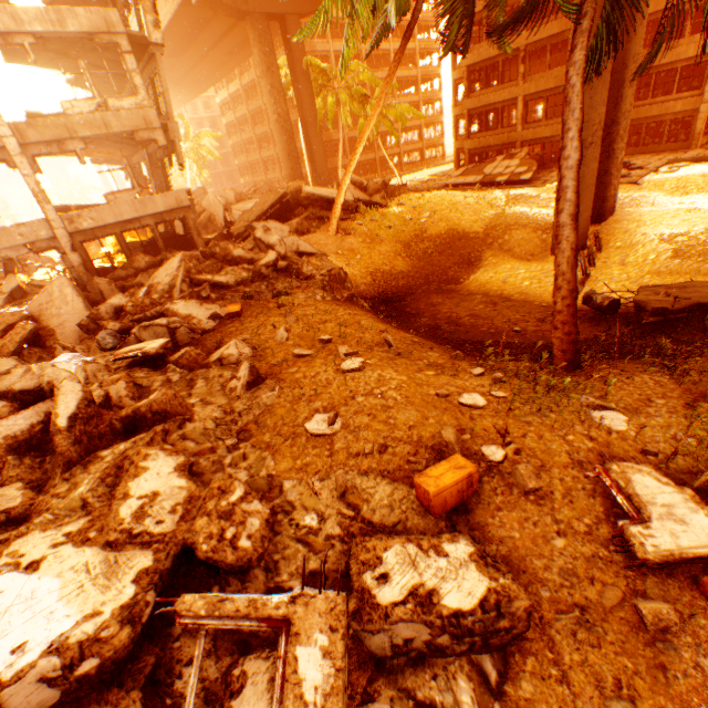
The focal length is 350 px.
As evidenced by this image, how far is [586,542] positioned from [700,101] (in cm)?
3418

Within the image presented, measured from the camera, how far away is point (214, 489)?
446cm

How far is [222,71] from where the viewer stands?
1737 inches

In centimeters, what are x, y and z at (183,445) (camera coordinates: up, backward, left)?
(-142, -550, 266)

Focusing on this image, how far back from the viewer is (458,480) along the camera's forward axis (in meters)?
4.18

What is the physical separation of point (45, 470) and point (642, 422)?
892 centimetres

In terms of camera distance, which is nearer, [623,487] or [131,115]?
[623,487]

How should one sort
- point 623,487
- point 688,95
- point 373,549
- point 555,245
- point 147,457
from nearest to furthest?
point 373,549, point 623,487, point 147,457, point 555,245, point 688,95

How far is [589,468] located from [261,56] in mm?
35052

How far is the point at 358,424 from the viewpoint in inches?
223

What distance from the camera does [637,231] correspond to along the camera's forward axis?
52.5 feet

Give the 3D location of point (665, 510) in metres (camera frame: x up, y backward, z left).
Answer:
(-1.70, -3.84, -3.38)

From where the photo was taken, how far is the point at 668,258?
540 inches

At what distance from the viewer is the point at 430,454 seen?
199 inches

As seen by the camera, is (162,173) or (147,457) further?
(162,173)

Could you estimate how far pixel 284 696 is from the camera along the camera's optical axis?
264 cm

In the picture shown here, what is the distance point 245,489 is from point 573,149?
783 cm

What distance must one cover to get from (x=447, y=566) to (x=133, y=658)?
9.95ft

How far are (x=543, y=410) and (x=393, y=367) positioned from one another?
2.76m

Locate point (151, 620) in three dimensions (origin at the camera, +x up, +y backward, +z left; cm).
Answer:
(-265, -352, 202)

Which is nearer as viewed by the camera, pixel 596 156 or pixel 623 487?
pixel 623 487

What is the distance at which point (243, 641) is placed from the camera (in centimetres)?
354

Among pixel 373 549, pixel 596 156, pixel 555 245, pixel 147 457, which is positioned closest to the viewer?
pixel 373 549
